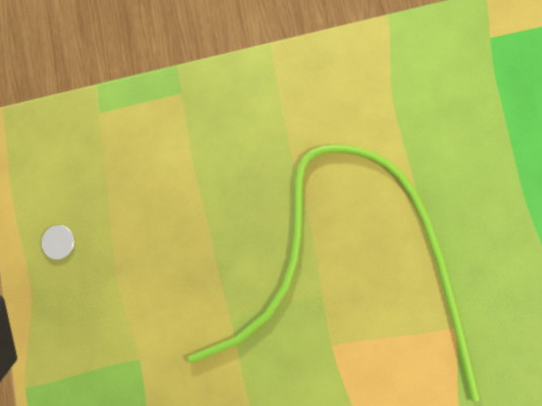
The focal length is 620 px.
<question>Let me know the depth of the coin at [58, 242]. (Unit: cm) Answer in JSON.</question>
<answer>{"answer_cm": 37.3}</answer>
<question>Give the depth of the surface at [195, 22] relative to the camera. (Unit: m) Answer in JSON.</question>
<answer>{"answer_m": 1.170}</answer>
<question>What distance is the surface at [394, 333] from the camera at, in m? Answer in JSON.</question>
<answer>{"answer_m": 0.334}</answer>
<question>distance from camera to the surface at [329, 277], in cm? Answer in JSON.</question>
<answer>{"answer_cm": 34.3}</answer>
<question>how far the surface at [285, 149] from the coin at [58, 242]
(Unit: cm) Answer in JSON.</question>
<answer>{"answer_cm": 14.3}</answer>
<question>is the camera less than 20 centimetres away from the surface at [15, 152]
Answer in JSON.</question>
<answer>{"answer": false}</answer>
